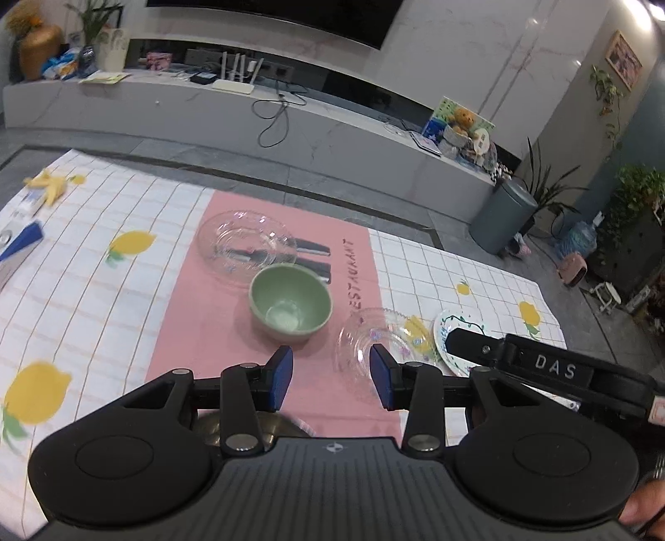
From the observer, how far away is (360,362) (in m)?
0.390

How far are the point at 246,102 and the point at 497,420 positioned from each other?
1484 mm

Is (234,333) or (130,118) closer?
(234,333)

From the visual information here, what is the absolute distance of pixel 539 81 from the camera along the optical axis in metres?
1.284

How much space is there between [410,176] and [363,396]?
1.421 meters

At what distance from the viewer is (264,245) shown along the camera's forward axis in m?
0.463

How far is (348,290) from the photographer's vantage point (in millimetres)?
468

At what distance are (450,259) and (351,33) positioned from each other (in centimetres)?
122.4

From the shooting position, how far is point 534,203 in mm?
1419

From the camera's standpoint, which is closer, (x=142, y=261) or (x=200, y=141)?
(x=142, y=261)

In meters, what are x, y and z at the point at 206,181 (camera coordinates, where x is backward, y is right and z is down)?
(-1.195, -0.536, -0.409)

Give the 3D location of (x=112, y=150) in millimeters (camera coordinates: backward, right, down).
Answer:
(-1128, -1069, -615)

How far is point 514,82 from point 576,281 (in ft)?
4.824

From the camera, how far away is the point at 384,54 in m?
1.281

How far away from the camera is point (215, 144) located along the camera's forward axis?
4.434 ft

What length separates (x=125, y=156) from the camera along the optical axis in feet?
3.701

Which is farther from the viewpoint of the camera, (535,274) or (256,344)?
(535,274)
